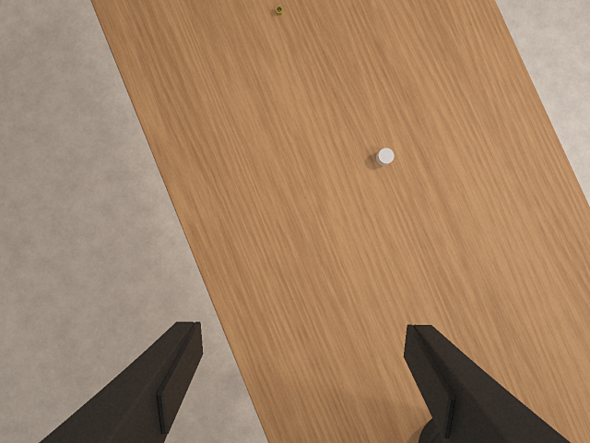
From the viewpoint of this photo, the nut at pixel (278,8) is 422 mm away.
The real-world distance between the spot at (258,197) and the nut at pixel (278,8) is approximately 254 mm.
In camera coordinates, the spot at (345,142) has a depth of 416 mm.
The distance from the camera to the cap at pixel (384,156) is 404 mm.
